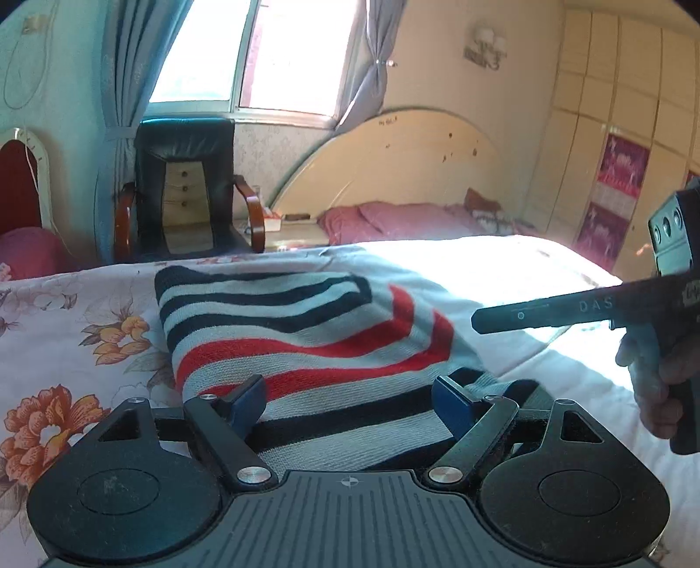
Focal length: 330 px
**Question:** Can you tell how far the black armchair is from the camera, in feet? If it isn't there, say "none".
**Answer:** approximately 3.9 feet

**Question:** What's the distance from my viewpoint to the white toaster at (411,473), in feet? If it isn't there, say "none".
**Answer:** none

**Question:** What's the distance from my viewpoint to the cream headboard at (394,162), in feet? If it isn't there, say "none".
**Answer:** approximately 5.6 feet

